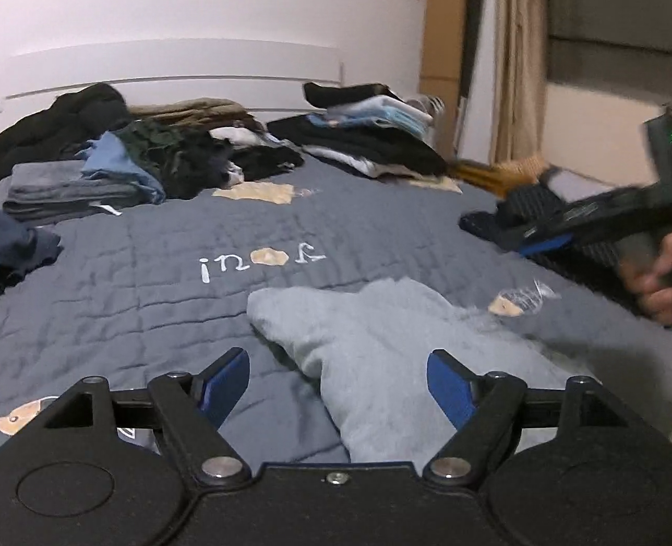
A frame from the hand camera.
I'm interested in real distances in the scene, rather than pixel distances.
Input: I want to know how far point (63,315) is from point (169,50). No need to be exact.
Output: Roughly 151 cm
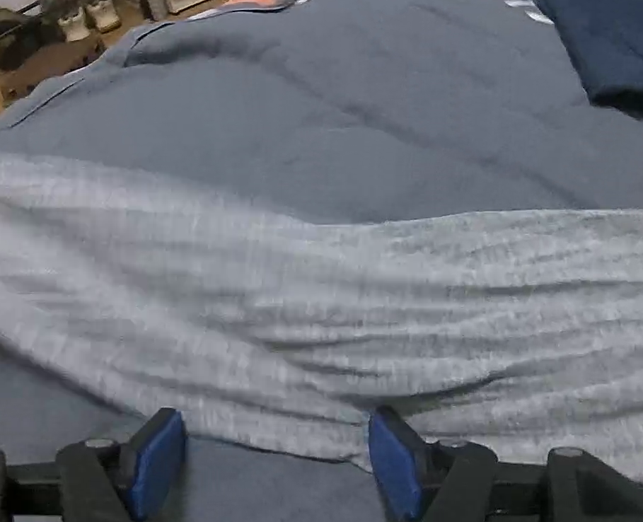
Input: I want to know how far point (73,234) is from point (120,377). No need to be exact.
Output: Roughly 5 cm
